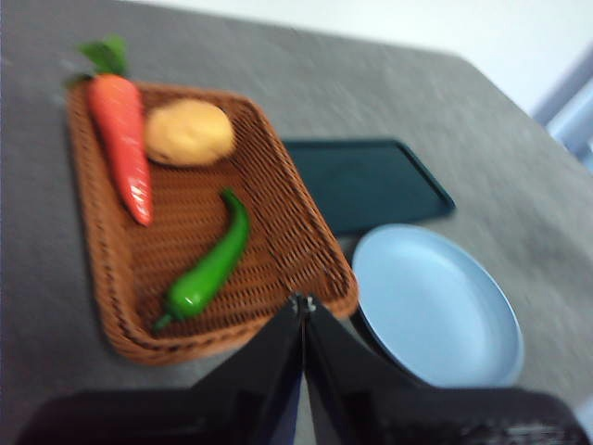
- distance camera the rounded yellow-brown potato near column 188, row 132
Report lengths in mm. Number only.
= 395
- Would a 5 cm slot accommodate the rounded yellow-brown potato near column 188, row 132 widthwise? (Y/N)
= N
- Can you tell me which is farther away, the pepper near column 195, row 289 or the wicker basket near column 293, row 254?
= wicker basket
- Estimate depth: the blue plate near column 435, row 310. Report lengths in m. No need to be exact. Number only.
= 0.46
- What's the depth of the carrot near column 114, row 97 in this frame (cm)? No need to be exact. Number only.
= 37
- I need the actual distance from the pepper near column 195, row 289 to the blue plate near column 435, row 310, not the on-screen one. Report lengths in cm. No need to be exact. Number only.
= 27
